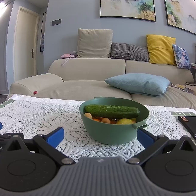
From where the camera is, is the surface at x=95, y=34 the more distant one compared to the long cucumber at x=111, y=111? Answer yes or no.
yes
From where the camera is, is the surface at x=42, y=132 the more distant one compared to the green bowl at x=113, y=133? Answer yes or no.
yes
From where the camera is, is the surface at x=166, y=106 the more distant one compared to the surface at x=154, y=154? Answer yes or no.
yes
From where the camera is, is the surface at x=191, y=86 the more distant one compared to the surface at x=43, y=33? Answer yes or no.
no
